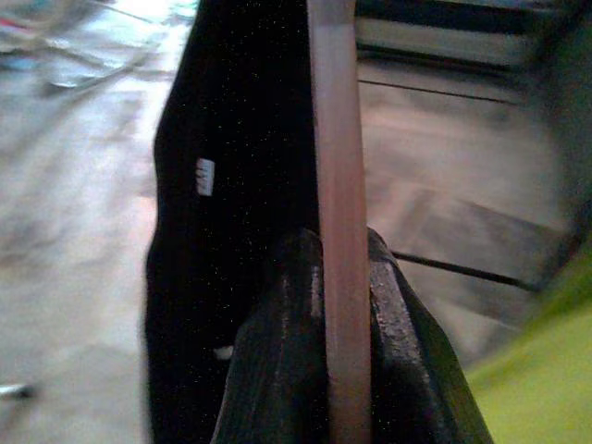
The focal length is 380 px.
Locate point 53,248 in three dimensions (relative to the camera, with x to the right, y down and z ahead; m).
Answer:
(-0.579, 0.074, 0.889)

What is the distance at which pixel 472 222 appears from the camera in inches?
36.77

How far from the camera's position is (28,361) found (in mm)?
778

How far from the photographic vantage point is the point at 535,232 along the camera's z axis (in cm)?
92.1

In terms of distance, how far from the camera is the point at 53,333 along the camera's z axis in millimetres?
799

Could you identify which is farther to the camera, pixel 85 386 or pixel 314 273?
pixel 85 386

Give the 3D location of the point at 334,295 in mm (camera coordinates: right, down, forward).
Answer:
(6, 12, 59)

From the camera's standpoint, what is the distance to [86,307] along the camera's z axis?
823 mm

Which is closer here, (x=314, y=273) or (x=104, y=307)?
(x=314, y=273)

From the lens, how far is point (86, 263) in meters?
0.872

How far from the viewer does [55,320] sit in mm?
810

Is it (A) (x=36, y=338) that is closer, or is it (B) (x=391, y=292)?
(B) (x=391, y=292)

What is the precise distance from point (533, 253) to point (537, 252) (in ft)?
0.040

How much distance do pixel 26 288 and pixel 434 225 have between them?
37.86 inches

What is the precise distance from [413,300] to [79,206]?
3.466 ft

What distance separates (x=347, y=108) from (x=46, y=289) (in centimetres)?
98.2

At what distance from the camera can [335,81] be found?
0.199 ft

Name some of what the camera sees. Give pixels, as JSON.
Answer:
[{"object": "hanger", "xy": [337, 231]}]
